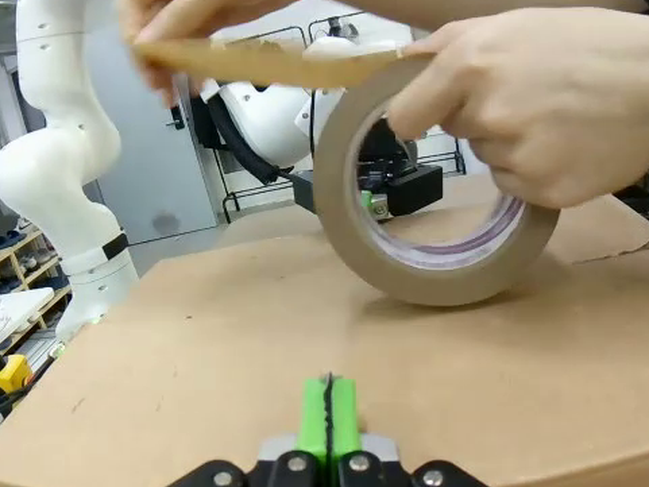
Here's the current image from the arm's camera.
How far apart are the surface at [220, 165] and the roll at pixel [429, 193] in real space, point to point? Give it in centimeters. Number only.
Answer: 390.8
How far away does the roll at pixel [429, 193] sit from the point where this was shot? Give it in centimeters. Number only.
Answer: 37.1
Quick one: depth of the surface at [273, 484]? Give it in centimeters. Number only.
Answer: 9.5
Report the depth value at the surface at [4, 89]. Give it in centimeters. Number only.
Answer: 351.6
